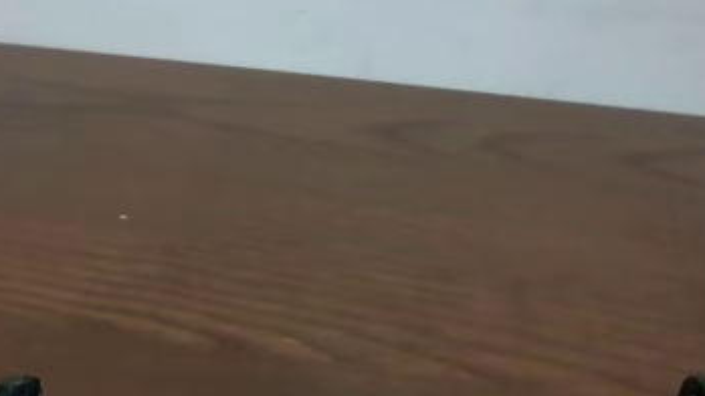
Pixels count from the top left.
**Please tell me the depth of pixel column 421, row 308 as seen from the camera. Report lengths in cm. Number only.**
36.0

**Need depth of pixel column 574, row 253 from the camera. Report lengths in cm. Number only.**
40.8

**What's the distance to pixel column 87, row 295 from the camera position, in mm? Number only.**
351

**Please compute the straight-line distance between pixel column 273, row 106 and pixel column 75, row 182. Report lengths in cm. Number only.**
17.9

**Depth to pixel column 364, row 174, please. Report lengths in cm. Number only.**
46.9

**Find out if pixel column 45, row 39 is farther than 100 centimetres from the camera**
No.

